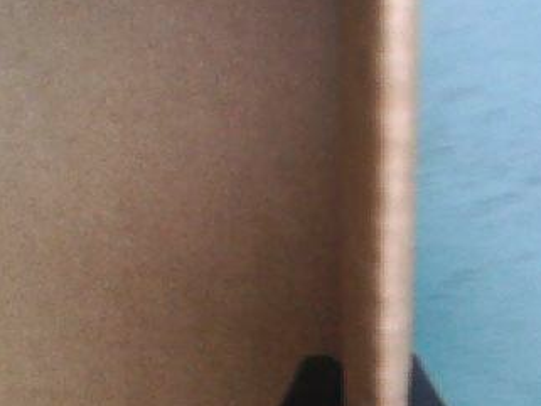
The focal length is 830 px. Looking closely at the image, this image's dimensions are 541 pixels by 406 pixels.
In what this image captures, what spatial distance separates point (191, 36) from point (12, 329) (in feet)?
0.262

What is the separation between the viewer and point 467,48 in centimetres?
21.8

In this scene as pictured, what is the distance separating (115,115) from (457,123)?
0.293ft

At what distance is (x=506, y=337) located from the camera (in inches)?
8.67

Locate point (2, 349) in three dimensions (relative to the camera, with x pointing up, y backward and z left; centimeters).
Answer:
(-3.4, -20.2, 6.2)

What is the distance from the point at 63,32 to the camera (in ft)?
0.614

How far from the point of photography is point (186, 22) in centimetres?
18.3

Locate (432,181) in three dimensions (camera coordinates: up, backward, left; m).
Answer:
(0.006, -0.220, -0.043)

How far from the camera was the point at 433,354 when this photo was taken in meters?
0.222

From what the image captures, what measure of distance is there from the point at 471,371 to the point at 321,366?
0.120 m

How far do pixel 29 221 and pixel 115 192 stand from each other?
0.069 ft

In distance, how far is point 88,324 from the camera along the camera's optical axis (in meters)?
0.198

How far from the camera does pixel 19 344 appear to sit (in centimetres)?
20.1

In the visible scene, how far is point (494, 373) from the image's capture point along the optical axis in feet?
0.725

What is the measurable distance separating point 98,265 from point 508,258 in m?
0.106

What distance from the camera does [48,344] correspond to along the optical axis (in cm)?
20.0

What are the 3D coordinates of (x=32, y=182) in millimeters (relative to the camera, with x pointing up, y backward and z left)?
(5, -194, 53)
